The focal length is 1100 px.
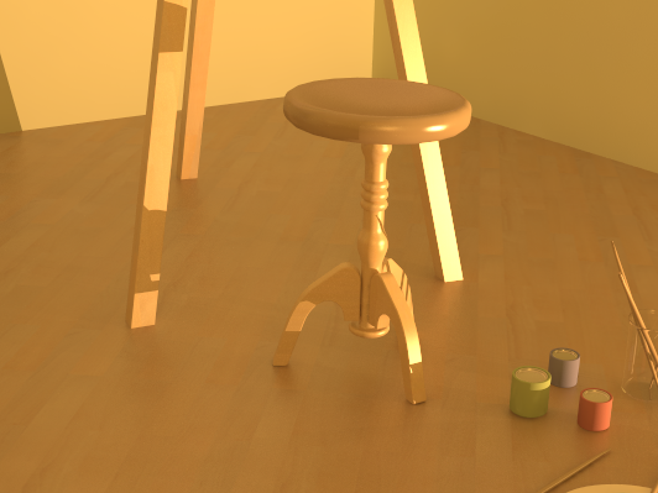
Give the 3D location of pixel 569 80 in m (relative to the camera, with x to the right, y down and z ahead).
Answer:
(0.84, -0.58, 3.78)

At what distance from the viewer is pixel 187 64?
3.13 m

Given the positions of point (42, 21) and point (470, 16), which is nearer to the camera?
point (42, 21)

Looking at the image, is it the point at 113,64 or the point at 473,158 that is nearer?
the point at 473,158

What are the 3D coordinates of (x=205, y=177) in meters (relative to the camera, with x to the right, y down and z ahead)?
(-0.37, -0.21, 3.37)

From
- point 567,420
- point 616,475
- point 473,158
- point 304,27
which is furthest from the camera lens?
point 304,27

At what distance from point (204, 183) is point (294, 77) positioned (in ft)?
4.02

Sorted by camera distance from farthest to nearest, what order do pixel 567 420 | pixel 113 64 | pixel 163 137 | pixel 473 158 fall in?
pixel 113 64
pixel 473 158
pixel 163 137
pixel 567 420

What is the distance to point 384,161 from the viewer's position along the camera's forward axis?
2052mm

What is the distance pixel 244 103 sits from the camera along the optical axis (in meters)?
4.28

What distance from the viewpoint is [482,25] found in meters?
4.06

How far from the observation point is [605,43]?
11.9ft

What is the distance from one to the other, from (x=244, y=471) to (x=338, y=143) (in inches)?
81.2

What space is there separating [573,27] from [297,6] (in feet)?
3.76

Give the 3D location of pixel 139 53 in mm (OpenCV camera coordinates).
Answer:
(-667, -684, 3969)

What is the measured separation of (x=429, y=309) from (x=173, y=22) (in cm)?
83

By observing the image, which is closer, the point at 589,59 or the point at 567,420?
the point at 567,420

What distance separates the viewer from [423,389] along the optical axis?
2.07m

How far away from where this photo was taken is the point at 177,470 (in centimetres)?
185

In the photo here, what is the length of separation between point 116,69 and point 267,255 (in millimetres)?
1453

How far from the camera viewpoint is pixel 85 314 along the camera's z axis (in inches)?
95.3

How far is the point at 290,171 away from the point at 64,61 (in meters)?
0.93

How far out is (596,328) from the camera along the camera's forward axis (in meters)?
2.40
